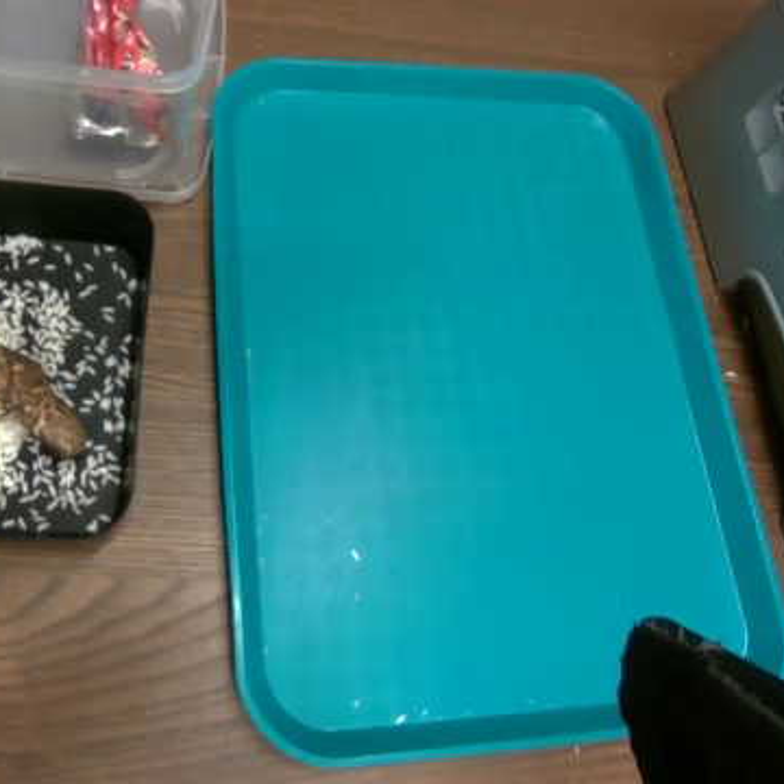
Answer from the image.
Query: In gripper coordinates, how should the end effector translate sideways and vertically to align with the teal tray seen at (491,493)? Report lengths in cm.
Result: Right 11.3 centimeters; down 15.1 centimeters
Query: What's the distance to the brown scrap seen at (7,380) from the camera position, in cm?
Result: 34.6 centimeters
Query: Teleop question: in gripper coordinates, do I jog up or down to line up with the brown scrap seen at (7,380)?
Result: Down
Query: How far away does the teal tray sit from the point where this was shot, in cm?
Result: 39.4 centimeters
